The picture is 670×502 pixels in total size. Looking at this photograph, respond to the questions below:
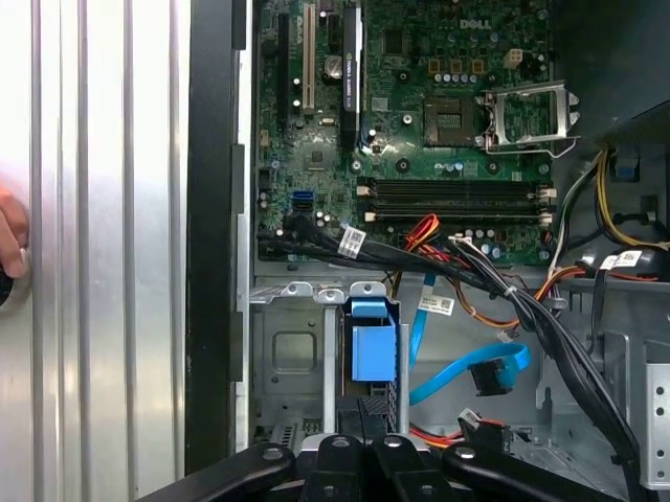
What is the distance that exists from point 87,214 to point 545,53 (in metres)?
0.41

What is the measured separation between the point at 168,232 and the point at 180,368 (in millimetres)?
118

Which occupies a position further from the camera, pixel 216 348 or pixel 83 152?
pixel 83 152

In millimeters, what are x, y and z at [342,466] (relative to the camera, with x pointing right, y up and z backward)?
(3, -52, -102)

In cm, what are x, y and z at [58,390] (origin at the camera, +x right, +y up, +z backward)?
(-23.7, -11.7, -35.4)

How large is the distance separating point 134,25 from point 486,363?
0.39 metres

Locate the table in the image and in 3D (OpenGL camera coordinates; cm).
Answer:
(105,208), at (-19.7, 4.1, -35.8)

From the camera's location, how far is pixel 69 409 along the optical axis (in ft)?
1.16

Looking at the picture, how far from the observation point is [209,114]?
0.18 metres

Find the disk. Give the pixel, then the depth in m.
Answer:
[374,351], 0.200 m

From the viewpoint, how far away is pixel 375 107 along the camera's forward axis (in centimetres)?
34.5

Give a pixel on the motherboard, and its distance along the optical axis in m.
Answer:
(419, 105), 0.345 m

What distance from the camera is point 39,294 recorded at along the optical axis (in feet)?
1.17

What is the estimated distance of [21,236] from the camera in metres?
0.34

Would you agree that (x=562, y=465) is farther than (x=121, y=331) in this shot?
No

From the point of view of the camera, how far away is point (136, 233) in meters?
0.36

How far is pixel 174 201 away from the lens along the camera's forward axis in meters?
0.36

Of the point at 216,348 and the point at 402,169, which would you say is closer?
the point at 216,348

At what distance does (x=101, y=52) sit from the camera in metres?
0.36

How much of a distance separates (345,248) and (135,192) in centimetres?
20.6
